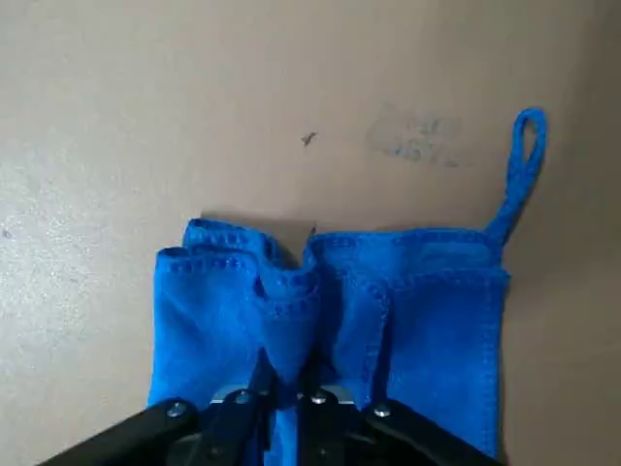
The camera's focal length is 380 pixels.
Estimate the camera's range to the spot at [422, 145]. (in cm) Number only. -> 14.0
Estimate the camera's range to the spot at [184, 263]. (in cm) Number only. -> 13.6
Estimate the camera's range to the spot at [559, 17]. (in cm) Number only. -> 13.0
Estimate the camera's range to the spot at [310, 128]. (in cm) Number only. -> 13.7
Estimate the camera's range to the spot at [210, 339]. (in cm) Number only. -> 14.5
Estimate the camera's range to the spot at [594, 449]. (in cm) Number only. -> 18.0
